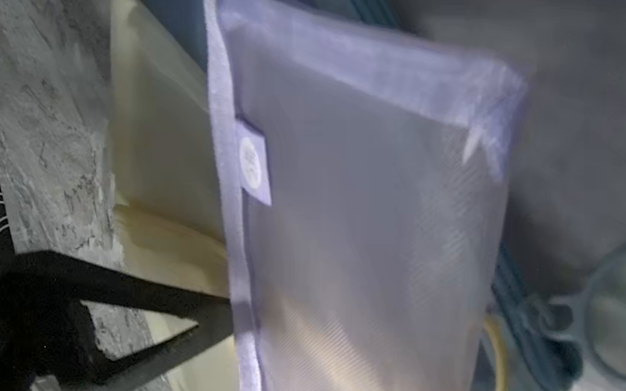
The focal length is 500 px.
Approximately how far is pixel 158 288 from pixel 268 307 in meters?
0.050

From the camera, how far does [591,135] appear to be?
0.106 m

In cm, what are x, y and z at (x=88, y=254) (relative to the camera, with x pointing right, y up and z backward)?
(-15.3, -4.2, -39.4)

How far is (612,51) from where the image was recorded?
0.101m

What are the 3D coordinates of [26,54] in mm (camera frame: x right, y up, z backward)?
(-186, 84, -405)

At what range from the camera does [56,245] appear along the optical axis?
1.460ft

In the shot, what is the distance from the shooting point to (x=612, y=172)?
10.4cm

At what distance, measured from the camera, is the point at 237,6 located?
5.83 inches

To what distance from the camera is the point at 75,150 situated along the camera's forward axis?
1.213 feet

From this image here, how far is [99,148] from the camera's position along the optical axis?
338mm

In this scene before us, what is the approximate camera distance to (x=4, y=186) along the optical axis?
528mm

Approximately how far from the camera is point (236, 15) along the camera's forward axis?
149 millimetres

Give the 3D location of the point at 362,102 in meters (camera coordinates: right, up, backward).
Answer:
(0.013, 0.020, -0.121)
